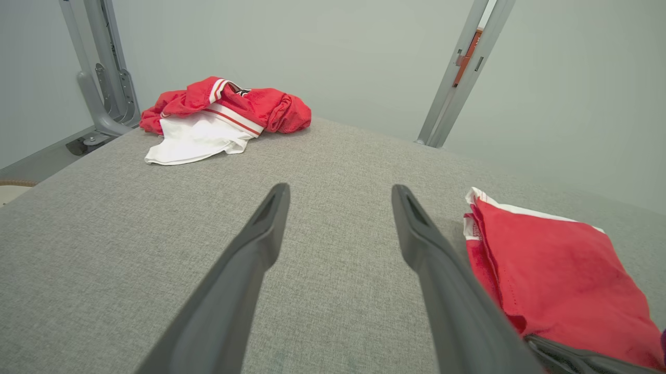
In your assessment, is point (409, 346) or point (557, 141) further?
point (557, 141)

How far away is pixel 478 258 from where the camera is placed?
215mm

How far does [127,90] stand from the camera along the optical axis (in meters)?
0.85

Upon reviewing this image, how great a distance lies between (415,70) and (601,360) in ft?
2.17

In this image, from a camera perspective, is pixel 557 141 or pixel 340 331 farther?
pixel 557 141

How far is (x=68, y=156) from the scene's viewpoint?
2.422 ft

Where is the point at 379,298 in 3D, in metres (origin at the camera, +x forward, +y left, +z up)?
(0.204, -0.036, -0.099)

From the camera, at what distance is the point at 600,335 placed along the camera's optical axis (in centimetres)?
15.9

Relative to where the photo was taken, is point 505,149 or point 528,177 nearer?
point 528,177

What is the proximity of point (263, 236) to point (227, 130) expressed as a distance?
29.4 centimetres

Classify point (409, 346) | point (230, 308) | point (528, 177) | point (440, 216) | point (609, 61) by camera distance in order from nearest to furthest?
1. point (230, 308)
2. point (409, 346)
3. point (440, 216)
4. point (528, 177)
5. point (609, 61)

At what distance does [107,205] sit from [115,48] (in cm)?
85.2

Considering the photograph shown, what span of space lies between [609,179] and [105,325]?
43.74 inches

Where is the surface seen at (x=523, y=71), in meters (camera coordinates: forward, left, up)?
(0.611, -0.461, 0.256)

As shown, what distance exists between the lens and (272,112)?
0.35m

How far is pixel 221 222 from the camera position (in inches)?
9.31

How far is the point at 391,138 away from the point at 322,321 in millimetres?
337

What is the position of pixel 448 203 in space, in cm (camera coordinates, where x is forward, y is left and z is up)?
(31.2, -13.9, -3.3)

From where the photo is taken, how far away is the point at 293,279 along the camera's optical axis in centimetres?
20.6

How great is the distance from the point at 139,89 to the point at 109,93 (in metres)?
0.09

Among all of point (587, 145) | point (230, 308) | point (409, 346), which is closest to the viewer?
point (230, 308)

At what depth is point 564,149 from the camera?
69.3cm

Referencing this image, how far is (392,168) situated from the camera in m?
0.36
